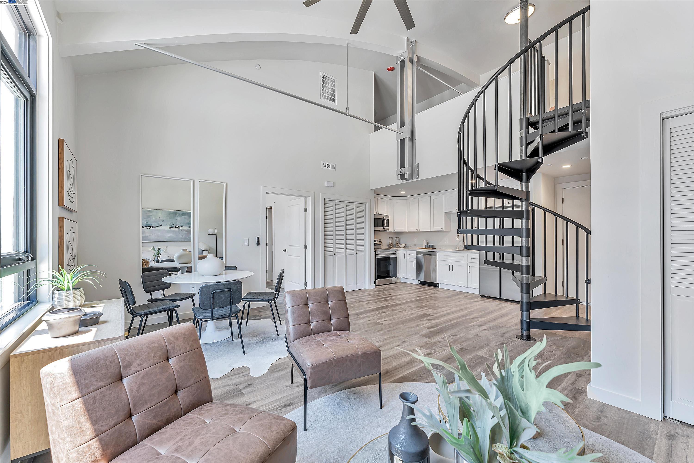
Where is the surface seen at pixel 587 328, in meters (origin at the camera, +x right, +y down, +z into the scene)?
(2.49, 1.01, 3.11)

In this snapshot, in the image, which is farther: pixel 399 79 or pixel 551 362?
pixel 399 79

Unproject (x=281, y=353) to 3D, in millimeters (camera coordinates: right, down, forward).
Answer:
(-682, 1269, 3125)

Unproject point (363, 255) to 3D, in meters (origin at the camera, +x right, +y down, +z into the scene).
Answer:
(0.38, 0.54, 6.82)

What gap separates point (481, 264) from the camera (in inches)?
232

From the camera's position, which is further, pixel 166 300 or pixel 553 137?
pixel 166 300

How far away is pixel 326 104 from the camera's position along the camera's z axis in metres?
6.00

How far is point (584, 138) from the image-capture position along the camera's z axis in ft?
9.14

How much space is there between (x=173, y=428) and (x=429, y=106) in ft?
27.3

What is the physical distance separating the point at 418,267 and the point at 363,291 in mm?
1566

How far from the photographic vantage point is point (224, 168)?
4891mm

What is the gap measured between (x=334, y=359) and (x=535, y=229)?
4.63 meters

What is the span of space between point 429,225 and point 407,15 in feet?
16.9

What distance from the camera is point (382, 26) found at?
4.55 m

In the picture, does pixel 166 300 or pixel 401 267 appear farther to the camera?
pixel 401 267

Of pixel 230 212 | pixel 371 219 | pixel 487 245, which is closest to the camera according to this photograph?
pixel 487 245

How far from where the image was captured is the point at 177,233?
4.45 metres

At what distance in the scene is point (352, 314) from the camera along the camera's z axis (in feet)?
15.2

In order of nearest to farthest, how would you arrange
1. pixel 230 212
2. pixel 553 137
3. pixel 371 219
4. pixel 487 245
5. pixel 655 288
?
pixel 655 288, pixel 553 137, pixel 487 245, pixel 230 212, pixel 371 219

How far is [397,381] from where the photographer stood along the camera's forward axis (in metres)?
2.52

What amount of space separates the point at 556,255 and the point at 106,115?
6.39 metres

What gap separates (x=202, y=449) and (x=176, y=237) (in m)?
3.92

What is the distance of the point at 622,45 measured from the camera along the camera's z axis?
7.07 ft
